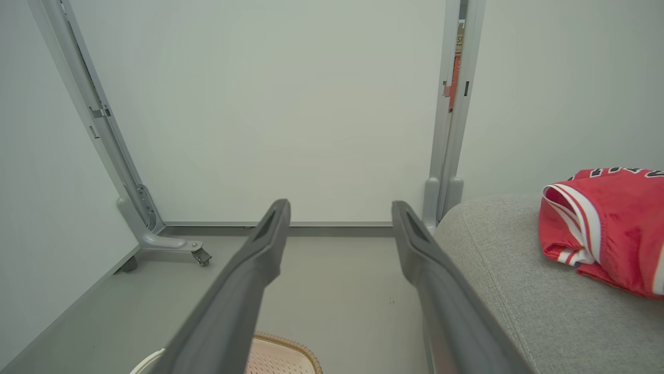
How far away from the viewer does the point at x=478, y=261 sit? Roughly is fine. Reply in plain English.
That's 34 cm.
From where this photo was taken, how far away is the point at x=139, y=16? Roughly is fine. Reply in plain English.
Its depth is about 62 cm.
Could you estimate how far the point at x=51, y=140 is from the camera? Roughly is fine. Reply in plain English.
The depth is 57 cm.
Would the point at x=610, y=108 be more than 130 cm from the camera in this shot? Answer yes or no.
no
What's the additional depth of the point at x=147, y=175 compared with the point at x=533, y=15? Roughly is fine. Reply in plain English.
Something like 31 cm.
What's the distance between the point at x=51, y=140 and the point at x=139, y=16? Roughly is fine. Reply in plain English.
That's roughly 37 cm.
how far away is the point at x=327, y=157 from the camera in this shot
Roughly is fine. Reply in plain English.
The camera is 75 cm from the point at x=327, y=157.
